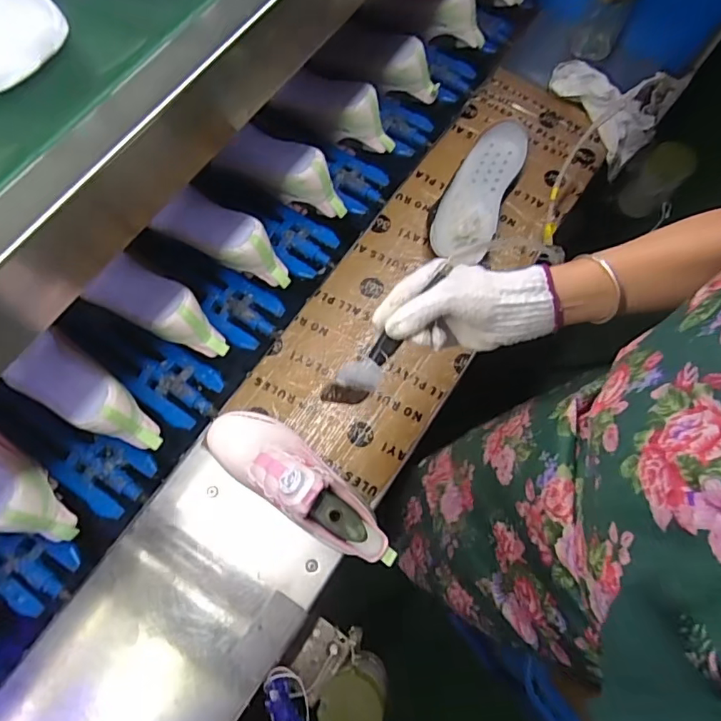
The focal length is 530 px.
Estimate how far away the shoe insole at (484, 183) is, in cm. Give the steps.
Endpoints: (507, 120), (450, 257)
Actual span ≈ 21.8 cm
Apparent span = √((507 - 450)² + (257 - 120)²) = 148 px
Distance = focal length · actual span / apparent span = 530 · 21.8 / 148 = 78.1 cm
